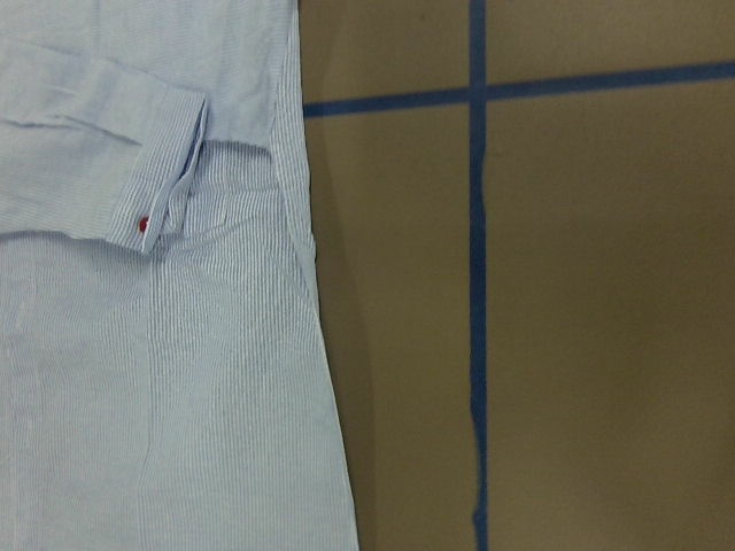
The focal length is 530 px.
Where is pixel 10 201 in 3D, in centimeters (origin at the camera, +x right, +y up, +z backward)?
(-28.1, 5.7, -41.5)

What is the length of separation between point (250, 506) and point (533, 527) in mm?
179

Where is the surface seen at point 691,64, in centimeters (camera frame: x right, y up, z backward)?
(17.5, 11.3, -28.7)

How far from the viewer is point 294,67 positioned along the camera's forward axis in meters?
0.343

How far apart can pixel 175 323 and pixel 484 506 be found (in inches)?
9.29

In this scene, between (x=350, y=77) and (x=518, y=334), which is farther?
(x=350, y=77)

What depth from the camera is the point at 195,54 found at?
366 millimetres

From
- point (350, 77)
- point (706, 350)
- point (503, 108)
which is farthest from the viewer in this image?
point (350, 77)

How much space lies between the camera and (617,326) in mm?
295

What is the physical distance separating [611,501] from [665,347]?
0.297 feet

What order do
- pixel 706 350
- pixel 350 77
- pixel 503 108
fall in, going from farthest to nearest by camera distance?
pixel 350 77 > pixel 503 108 > pixel 706 350

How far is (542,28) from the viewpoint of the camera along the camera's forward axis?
12.16 inches

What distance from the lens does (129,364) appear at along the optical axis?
0.383 meters

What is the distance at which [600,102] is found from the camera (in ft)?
0.982

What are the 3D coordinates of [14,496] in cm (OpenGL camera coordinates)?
(-26.2, -16.5, -39.0)

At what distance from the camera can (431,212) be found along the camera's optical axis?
0.325 metres

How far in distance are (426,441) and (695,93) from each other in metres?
0.247

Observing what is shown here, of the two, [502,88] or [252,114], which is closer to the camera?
[502,88]

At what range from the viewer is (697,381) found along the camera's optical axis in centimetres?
28.3

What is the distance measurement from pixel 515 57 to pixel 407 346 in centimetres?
18.4

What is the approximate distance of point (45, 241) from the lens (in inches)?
16.04

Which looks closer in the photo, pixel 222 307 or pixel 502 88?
pixel 502 88

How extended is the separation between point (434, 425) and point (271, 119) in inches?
8.54
